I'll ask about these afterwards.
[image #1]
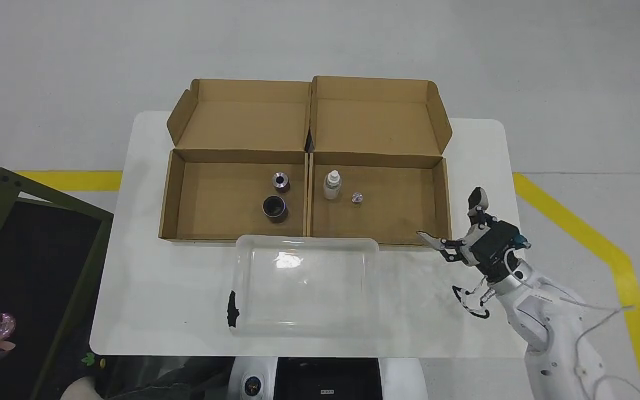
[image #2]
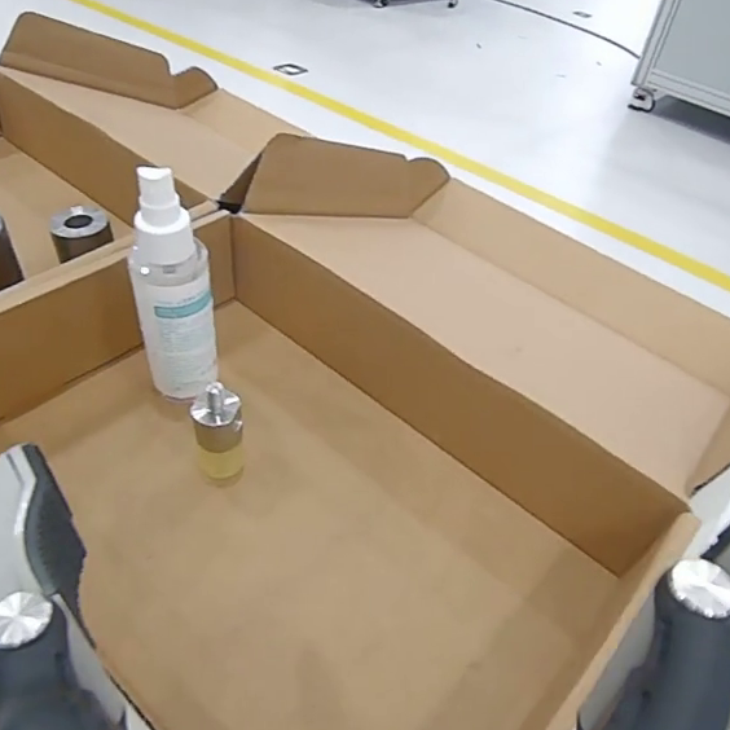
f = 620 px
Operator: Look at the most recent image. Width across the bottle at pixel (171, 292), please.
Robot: 39 mm
